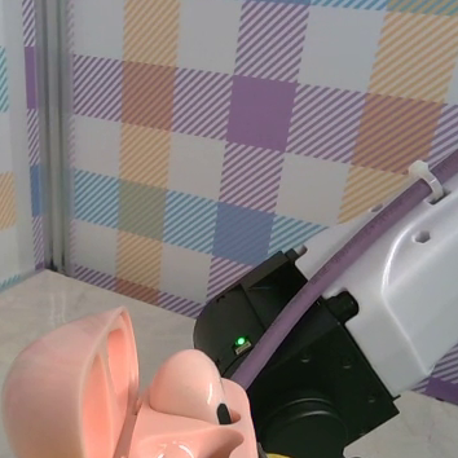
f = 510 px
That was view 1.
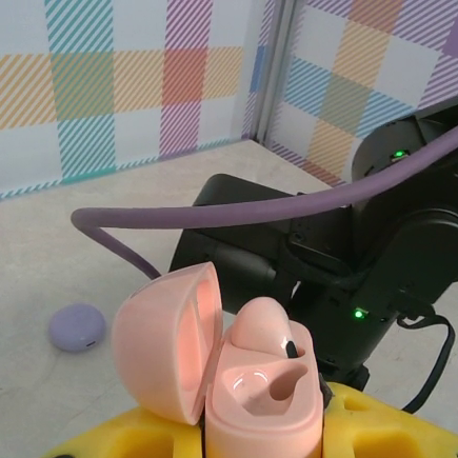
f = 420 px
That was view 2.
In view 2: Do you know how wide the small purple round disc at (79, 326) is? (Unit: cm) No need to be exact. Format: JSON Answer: {"value_cm": 5}
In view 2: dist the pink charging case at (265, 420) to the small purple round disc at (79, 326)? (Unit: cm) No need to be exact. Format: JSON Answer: {"value_cm": 36}
